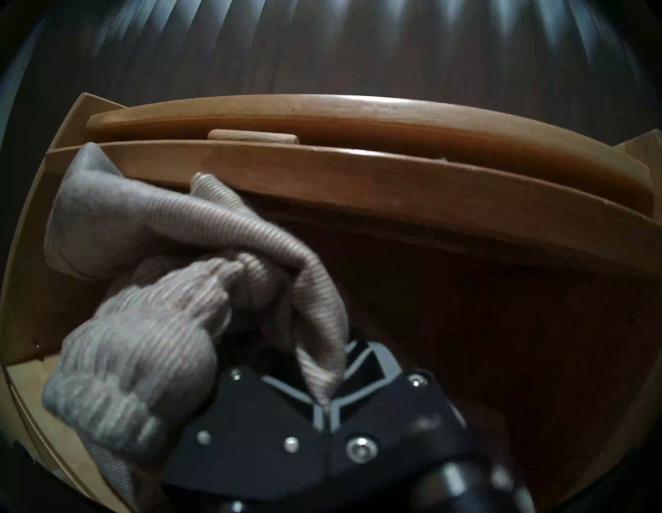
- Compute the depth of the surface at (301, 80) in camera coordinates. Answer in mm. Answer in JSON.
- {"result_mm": 944}
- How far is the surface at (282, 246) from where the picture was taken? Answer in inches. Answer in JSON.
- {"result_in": 3}
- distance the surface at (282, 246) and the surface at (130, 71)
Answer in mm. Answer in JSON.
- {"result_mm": 1848}
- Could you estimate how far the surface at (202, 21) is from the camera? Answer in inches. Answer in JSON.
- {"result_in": 40}
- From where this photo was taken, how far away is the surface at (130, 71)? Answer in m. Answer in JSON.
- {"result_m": 1.13}
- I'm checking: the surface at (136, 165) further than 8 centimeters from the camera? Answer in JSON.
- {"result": true}
